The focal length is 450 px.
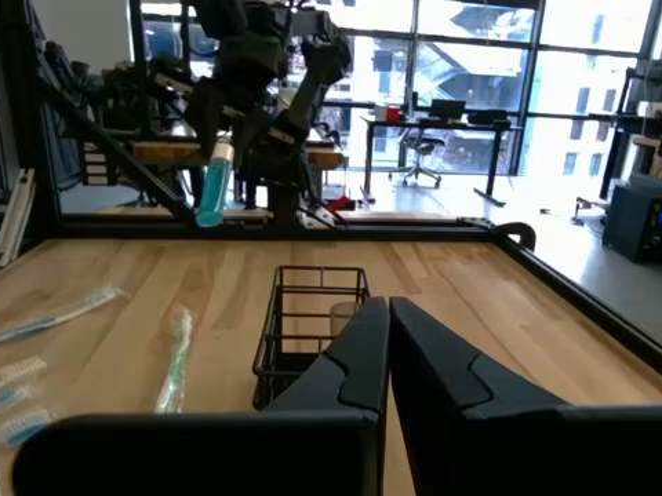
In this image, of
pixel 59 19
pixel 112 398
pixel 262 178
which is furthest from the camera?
pixel 59 19

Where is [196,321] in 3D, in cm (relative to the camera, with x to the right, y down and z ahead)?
(-14.2, 7.8, 48.3)

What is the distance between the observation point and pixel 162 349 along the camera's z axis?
1.411 feet

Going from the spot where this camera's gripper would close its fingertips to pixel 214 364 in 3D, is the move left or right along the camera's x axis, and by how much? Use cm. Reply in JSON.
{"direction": "left", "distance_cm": 12.1}

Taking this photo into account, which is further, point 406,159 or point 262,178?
point 406,159

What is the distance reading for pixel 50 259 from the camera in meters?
0.620

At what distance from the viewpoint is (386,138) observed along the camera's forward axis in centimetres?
418.7

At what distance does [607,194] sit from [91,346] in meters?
4.383

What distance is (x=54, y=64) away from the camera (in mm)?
1511

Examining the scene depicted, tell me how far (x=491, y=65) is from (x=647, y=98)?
4.687ft

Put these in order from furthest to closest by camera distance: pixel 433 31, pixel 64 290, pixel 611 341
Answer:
1. pixel 433 31
2. pixel 64 290
3. pixel 611 341

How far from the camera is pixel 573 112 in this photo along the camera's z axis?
4.446 meters

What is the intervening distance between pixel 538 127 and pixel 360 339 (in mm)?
5044

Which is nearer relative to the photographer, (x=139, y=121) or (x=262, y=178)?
(x=262, y=178)

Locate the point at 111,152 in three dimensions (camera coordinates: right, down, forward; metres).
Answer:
(-0.323, -0.141, 0.673)

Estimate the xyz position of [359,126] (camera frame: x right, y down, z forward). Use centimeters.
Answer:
(26.9, -114.1, 417.2)

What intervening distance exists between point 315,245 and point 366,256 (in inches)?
3.45

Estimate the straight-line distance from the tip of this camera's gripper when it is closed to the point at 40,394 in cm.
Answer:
36.7

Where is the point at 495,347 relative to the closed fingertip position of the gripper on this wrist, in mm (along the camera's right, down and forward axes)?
(153, 85, 342)

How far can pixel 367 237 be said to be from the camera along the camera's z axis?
2.448ft

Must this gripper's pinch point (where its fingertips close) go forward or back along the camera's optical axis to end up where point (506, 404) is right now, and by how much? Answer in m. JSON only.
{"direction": "back", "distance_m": 0.050}

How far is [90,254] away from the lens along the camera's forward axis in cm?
64.2

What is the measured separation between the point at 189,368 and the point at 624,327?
449 millimetres

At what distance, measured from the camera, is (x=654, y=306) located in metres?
2.317

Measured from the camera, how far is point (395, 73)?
164.92 inches

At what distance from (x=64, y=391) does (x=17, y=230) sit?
0.364m

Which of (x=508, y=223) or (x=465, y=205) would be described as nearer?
(x=508, y=223)
